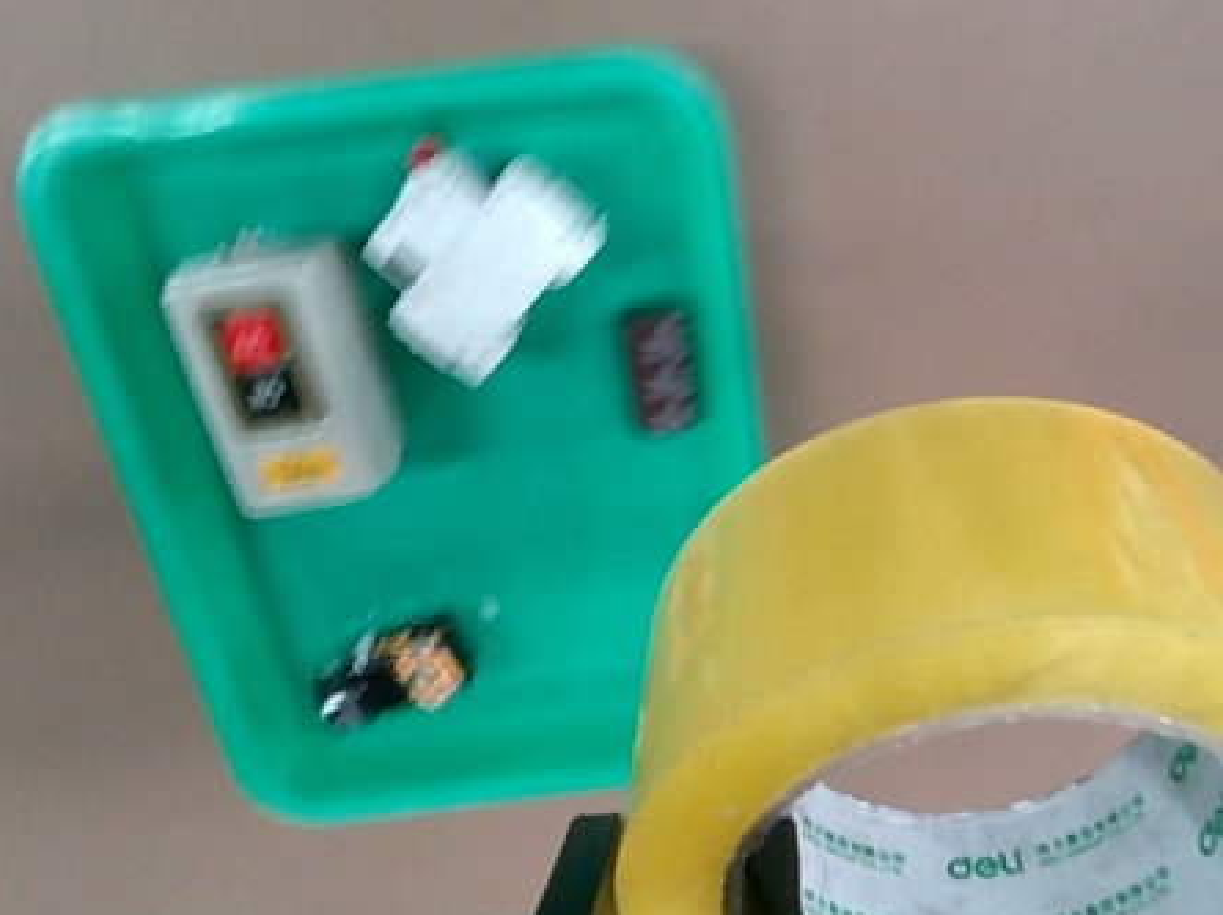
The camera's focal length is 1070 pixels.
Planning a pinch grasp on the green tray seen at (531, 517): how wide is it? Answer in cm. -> 26.2 cm.
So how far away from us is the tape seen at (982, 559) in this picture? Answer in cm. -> 12.1 cm.
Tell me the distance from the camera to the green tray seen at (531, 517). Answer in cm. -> 48.6 cm.
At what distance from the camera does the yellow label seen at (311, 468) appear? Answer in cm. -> 41.7 cm.
